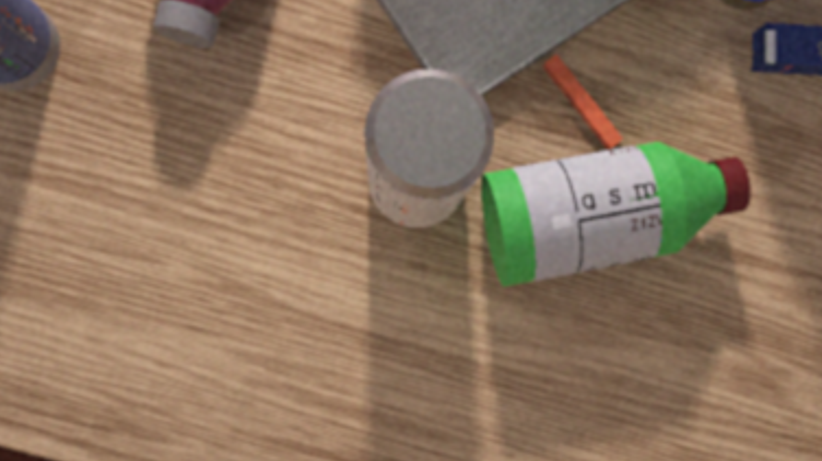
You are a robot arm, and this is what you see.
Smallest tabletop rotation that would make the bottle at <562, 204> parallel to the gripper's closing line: 12°
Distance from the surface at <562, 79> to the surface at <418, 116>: 16.1 cm
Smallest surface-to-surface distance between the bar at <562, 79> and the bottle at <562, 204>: 1.1 cm
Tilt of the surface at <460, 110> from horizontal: 0°
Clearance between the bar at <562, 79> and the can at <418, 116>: 6.9 cm
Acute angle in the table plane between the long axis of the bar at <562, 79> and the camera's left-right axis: 51°
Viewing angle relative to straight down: 6°
